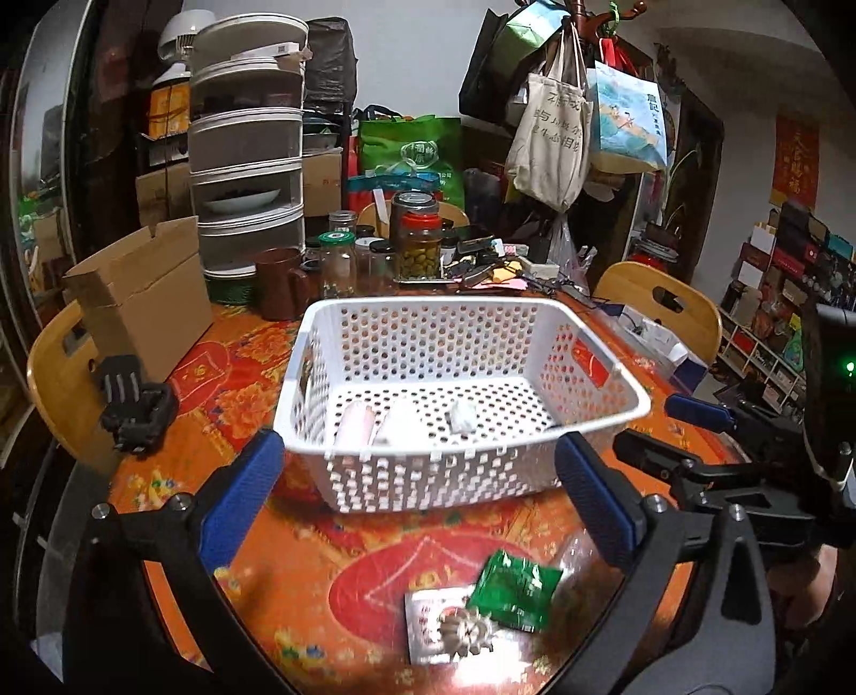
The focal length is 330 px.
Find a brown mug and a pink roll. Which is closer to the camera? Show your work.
Brown mug: at (281, 283), depth ≈ 51.5 cm
Pink roll: at (352, 424), depth ≈ 32.5 cm
Depths: 32.5 < 51.5
Closer: pink roll
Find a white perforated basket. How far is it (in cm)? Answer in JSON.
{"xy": [636, 399], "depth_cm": 24.4}
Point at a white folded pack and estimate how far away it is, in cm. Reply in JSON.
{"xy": [402, 424], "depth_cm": 33.6}
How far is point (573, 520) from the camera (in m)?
0.267
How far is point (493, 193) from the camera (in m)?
1.190
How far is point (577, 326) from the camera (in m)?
0.346
